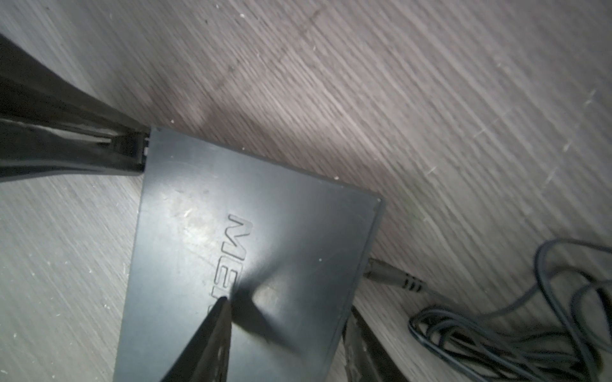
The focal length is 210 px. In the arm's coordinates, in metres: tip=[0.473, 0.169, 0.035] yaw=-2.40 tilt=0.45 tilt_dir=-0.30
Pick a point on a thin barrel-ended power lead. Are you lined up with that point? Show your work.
Thin barrel-ended power lead: pixel (394, 276)
Where the gripper would land: (290, 315)
Offset right in the picture ≈ 0.044 m
Offset up in the picture ≈ 0.015 m
Picture right, in the arm's axes = (cos(yaw), sin(yaw)) = (cos(-2.40), sin(-2.40)) = (-0.737, -0.675)
Picture up, in the arm's axes = (-sin(yaw), cos(yaw)) = (0.675, -0.737)
Move = offset right × picture right + offset up × picture up = 0.044 × (-0.737, -0.675) + 0.015 × (0.675, -0.737) = (-0.022, -0.041) m
New position = tip + move = (0.473, 0.169) + (-0.022, -0.041) = (0.451, 0.128) m
Length of the move = √((-0.022)² + (-0.041)²) = 0.047 m
Lined up (within 0.02 m)? 0.047 ≥ 0.02, so no
